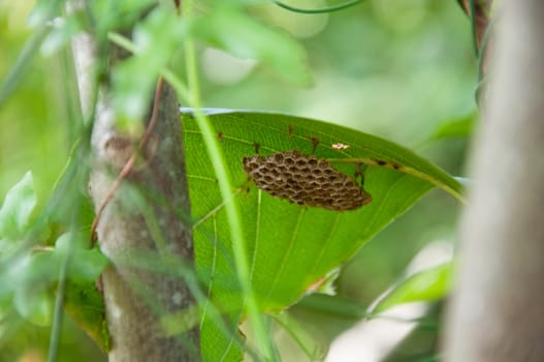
**Question:** Which one is less deep in the scene, the green leaf at (254, 42) or the surface at (149, 157)? Answer in JSON.
**Answer:** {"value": "green leaf at (254, 42)"}

**Question:** I wonder if the surface at (515, 159) is further away from the camera than the surface at (151, 184). Answer in JSON.
**Answer:** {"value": false}

**Question:** Range to the surface at (485, 181)? Give it in centimetres. Answer in JSON.
**Answer:** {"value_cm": 47}

**Question:** how far between the surface at (485, 181) and the green leaf at (254, 42)
Give it in centimetres. Answer in JSON.
**Answer:** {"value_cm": 12}

**Question:** Report the point-to-point distance between the surface at (515, 159) and the surface at (149, 157). Give it in centimetres. Answer in JSON.
**Answer:** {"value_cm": 32}

